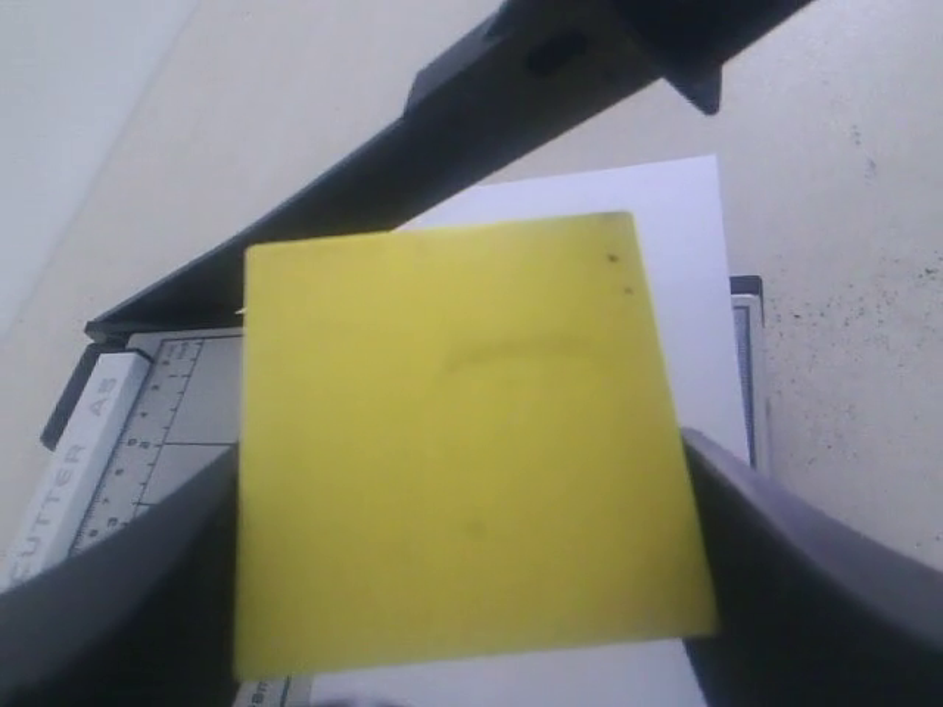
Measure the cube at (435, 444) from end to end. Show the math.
Actual size: about 6.2 cm
Edges: (241, 464), (675, 420)
Apparent size = sqrt((675 - 241)^2 + (464 - 420)^2) = 436 px
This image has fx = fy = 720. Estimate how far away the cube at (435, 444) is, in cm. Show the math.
Distance from the camera = focal length * actual size / apparent size = 720 * 6.2 / 436 = 10.2 cm
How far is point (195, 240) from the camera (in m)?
0.371
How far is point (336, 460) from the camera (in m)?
0.102
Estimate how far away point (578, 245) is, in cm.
11.2
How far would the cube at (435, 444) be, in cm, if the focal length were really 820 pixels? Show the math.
Distance from the camera = focal length * actual size / apparent size = 820 * 6.2 / 436 = 11.7 cm
